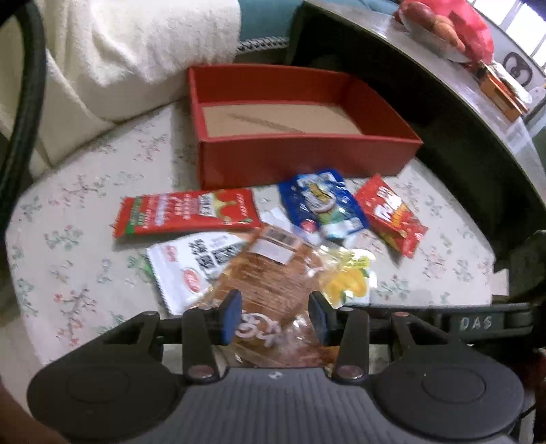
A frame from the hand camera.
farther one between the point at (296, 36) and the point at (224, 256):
point at (296, 36)
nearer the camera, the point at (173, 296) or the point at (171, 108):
point at (173, 296)
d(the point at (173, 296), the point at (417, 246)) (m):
0.27
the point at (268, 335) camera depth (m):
0.18
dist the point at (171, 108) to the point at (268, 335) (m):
0.33
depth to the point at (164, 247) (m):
0.20
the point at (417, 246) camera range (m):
0.27
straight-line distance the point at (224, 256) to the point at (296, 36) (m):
0.45
